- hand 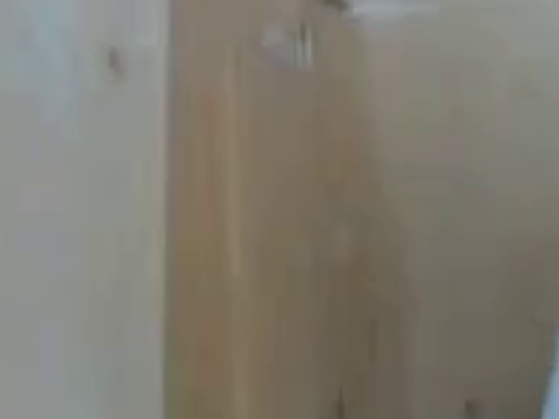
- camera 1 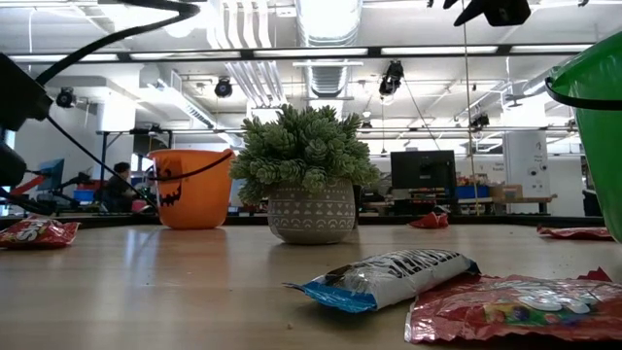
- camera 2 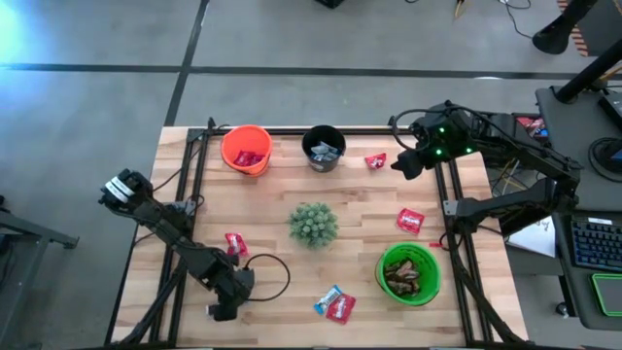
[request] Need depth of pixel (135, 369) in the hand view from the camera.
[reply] ~98 millimeters
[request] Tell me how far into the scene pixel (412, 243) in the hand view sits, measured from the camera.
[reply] ~96 millimeters
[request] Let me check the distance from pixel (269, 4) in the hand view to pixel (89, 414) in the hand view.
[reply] ~44 millimeters
